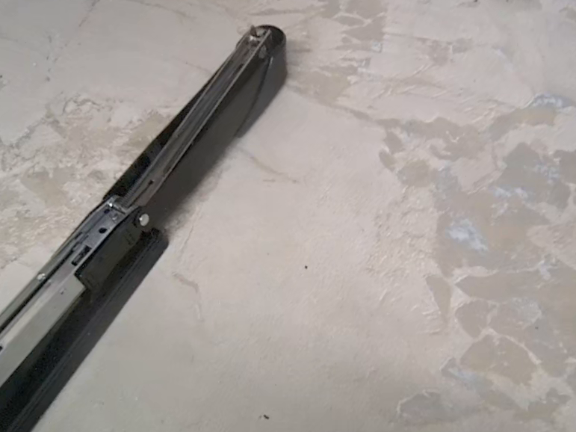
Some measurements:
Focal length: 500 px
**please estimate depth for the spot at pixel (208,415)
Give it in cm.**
21.7 cm

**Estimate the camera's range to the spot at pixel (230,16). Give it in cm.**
38.7 cm

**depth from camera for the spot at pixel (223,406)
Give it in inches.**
8.6 in

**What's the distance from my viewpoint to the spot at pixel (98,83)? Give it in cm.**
36.3 cm

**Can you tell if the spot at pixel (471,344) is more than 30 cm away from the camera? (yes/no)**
no

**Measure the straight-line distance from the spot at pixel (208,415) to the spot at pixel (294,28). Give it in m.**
0.255 m

